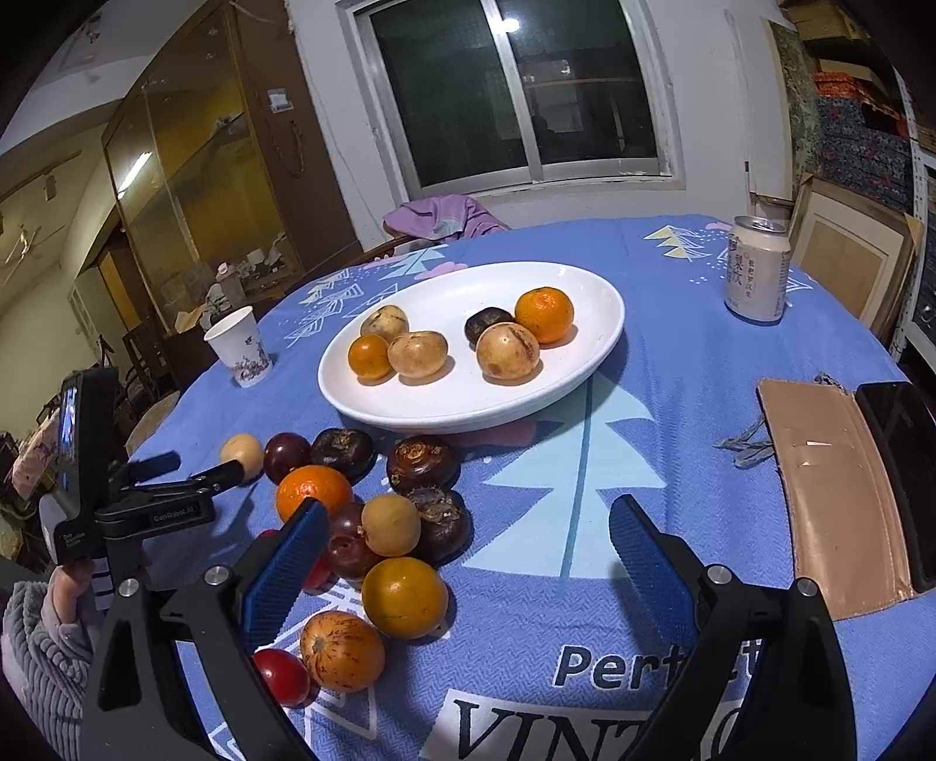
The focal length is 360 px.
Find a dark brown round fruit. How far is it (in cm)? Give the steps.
Pixel: (420, 460)
Edges: (387, 470), (456, 457)
Apparent size = √((456 − 387)² + (470 − 457)²) = 70 px
Real size ≈ 4.1 cm
Distance = focal length × real size ÷ apparent size = 360 × 4.1 ÷ 70 = 21.1 cm
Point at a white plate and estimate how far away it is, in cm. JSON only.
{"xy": [463, 397], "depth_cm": 25.6}
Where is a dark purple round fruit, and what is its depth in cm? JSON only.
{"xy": [287, 450], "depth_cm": 22.3}
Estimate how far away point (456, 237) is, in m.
1.08
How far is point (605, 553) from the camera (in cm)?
15.0
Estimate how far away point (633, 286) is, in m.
0.35
